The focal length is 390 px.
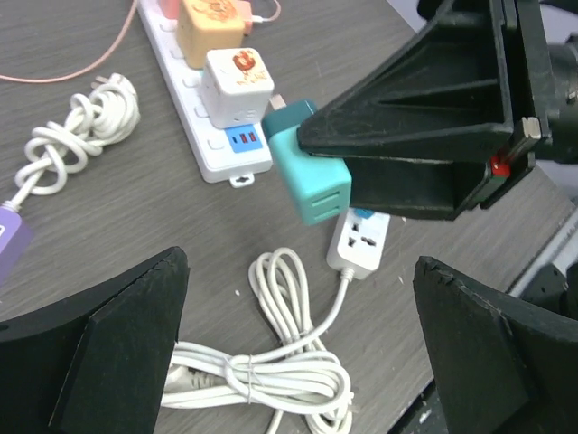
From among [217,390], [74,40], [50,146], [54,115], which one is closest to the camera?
[217,390]

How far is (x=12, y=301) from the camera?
326 mm

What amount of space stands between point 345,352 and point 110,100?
32.9cm

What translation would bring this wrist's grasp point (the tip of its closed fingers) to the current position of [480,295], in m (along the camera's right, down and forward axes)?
(0.045, 0.001, -0.051)

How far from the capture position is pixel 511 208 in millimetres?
545

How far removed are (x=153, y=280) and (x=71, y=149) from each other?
1.065 feet

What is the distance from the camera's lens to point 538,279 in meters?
0.489

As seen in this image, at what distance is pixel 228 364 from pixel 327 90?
0.383 meters

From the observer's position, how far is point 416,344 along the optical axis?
41.1cm

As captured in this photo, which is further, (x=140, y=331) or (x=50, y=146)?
(x=50, y=146)

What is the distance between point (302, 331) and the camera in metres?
0.359

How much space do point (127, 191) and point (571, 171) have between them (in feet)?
2.236

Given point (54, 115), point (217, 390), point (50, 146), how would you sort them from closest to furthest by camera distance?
1. point (217, 390)
2. point (50, 146)
3. point (54, 115)

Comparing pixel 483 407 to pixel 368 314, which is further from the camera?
pixel 368 314

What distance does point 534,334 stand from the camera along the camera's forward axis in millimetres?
71

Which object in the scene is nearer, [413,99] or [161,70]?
[413,99]

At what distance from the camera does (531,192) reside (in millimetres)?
573

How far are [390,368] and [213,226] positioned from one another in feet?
0.760

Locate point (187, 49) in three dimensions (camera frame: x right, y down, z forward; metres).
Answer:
(-0.110, -0.183, 0.430)

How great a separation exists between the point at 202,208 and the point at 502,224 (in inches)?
15.87

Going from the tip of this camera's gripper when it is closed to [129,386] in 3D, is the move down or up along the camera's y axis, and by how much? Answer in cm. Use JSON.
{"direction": "down", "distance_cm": 2.5}

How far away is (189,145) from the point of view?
43.7 centimetres

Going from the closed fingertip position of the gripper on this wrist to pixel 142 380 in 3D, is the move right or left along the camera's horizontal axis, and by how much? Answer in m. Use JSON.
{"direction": "left", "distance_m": 0.045}

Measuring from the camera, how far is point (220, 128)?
0.420 m

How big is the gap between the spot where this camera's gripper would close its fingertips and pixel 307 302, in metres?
0.226

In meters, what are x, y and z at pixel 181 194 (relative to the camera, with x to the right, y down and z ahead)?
(-0.111, -0.023, 0.409)

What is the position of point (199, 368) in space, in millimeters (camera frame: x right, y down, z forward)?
(-71, 120, 311)
